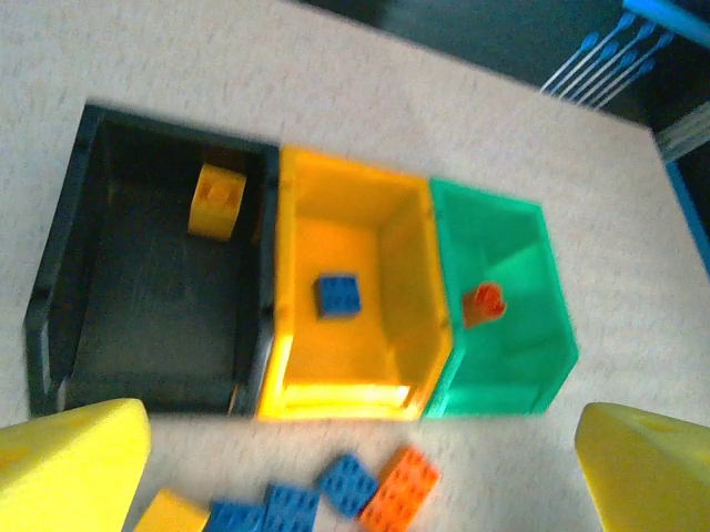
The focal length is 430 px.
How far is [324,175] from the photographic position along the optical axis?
0.325m

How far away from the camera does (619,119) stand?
686mm

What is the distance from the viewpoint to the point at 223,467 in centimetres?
28.1

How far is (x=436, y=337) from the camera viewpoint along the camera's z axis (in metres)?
0.294

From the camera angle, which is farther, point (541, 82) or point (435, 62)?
point (541, 82)

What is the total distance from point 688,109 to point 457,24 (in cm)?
43.5

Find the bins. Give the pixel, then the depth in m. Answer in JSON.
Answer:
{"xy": [411, 254], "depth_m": 0.338}

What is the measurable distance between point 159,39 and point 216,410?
0.336m

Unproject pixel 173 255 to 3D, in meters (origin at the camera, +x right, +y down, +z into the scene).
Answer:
(-0.134, -0.007, 0.318)

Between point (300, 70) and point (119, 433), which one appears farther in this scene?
point (300, 70)

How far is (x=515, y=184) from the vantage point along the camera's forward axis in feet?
1.687

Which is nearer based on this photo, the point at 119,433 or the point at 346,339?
the point at 119,433

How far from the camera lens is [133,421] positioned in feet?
0.291

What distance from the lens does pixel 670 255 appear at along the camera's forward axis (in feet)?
1.940

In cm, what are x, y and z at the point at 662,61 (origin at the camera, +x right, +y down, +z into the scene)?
(42.5, -28.2, 58.9)

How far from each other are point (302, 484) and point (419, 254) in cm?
18.3

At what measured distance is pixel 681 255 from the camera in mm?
603

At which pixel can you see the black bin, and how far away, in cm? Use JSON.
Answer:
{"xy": [68, 254], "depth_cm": 22.9}

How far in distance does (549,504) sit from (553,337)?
0.147 meters

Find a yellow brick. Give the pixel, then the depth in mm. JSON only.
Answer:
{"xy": [216, 198], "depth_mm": 308}
